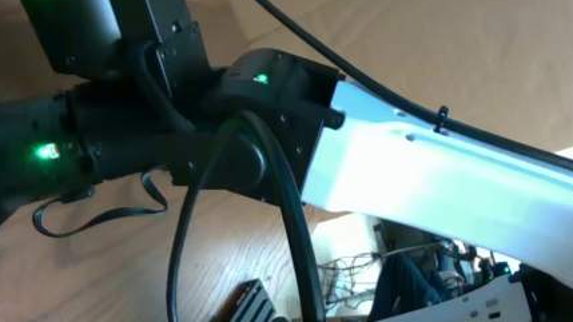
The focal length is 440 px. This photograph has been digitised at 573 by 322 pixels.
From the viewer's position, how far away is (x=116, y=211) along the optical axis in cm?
46.5

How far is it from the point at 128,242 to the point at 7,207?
240 millimetres

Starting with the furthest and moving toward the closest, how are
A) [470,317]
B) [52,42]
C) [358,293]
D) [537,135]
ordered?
1. [358,293]
2. [537,135]
3. [470,317]
4. [52,42]

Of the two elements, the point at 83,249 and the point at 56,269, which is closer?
the point at 56,269

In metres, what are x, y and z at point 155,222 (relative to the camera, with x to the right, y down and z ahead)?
(-0.150, 0.071, 0.508)

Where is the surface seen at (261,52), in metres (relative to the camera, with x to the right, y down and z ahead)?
(-0.014, -0.060, 0.246)

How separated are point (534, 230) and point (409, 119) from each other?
84mm

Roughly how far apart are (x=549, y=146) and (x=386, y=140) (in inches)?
27.70

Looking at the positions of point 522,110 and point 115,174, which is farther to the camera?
point 522,110

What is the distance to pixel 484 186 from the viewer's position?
0.20 metres

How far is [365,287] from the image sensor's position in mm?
2841

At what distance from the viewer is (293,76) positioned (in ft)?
0.75

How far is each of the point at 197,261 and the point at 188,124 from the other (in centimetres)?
37.0

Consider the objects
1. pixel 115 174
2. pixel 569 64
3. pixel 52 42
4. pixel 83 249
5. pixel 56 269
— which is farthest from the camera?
pixel 569 64

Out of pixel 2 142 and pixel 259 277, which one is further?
pixel 259 277

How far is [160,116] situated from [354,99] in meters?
0.10

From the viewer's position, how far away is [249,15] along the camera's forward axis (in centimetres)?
88.6

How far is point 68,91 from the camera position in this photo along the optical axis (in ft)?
0.77

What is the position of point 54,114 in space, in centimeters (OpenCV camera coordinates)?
(-11.5, -2.3, 22.6)

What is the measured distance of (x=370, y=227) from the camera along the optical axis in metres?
3.74

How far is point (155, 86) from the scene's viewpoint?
20.4 cm

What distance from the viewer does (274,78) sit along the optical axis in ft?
0.73

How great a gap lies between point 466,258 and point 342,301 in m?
0.81
